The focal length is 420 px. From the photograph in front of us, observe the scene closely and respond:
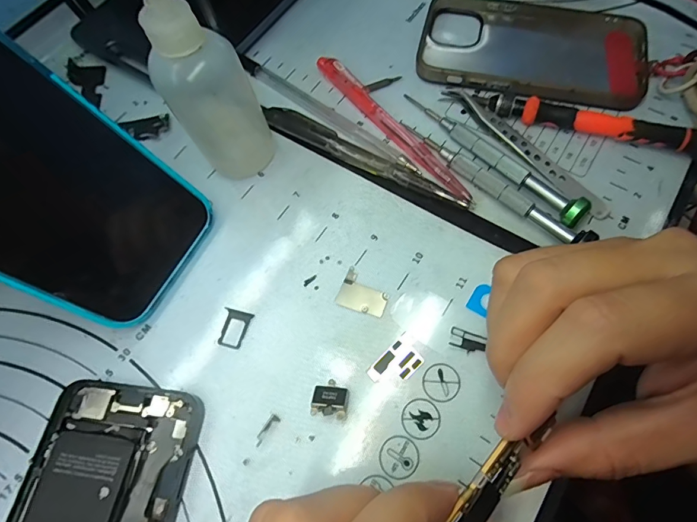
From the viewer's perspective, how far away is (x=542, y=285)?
127 mm

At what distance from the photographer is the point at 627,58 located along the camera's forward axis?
0.238 m

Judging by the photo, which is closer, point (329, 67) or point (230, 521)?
point (230, 521)

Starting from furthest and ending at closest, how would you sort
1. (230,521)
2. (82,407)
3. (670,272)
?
(82,407) > (230,521) > (670,272)

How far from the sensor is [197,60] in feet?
0.599

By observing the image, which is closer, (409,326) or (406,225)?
(409,326)

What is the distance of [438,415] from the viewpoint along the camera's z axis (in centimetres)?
18.0

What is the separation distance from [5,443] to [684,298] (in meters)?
0.272

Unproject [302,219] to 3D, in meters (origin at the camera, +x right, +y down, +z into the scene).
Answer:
(-0.024, -0.022, 0.227)

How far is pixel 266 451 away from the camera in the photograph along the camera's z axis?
18.4cm

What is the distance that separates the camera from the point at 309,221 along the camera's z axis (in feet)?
0.741

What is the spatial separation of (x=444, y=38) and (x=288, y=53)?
0.100 metres

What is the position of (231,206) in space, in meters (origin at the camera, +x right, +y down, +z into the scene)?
(-0.063, -0.030, 0.234)

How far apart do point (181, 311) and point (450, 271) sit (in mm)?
135

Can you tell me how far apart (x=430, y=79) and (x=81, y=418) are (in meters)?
0.249

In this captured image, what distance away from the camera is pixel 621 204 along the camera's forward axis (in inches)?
8.08

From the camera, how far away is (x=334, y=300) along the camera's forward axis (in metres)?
0.206

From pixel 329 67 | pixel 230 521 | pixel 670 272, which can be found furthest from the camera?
pixel 329 67

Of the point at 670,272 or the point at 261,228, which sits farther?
the point at 261,228

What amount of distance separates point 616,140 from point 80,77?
326 mm

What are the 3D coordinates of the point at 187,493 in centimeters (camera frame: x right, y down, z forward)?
(-6.6, 9.8, 18.2)

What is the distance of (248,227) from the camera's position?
0.229 metres

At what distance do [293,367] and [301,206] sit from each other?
3.38 inches
